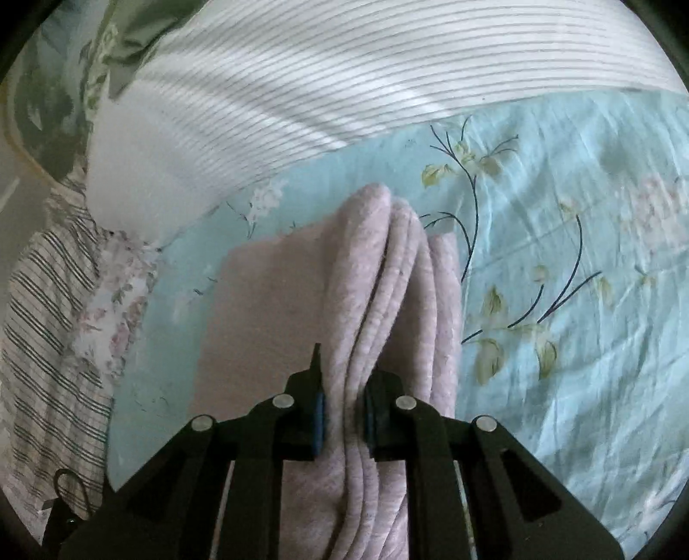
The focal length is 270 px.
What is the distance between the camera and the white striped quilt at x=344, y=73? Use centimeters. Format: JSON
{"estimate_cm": 19.6}
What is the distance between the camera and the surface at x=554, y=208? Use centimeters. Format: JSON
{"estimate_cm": 10.9}
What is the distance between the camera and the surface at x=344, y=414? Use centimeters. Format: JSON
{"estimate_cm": 8.3}
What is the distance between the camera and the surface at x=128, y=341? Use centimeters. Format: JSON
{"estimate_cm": 52.2}
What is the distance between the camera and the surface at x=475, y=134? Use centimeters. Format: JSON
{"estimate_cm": 15.8}
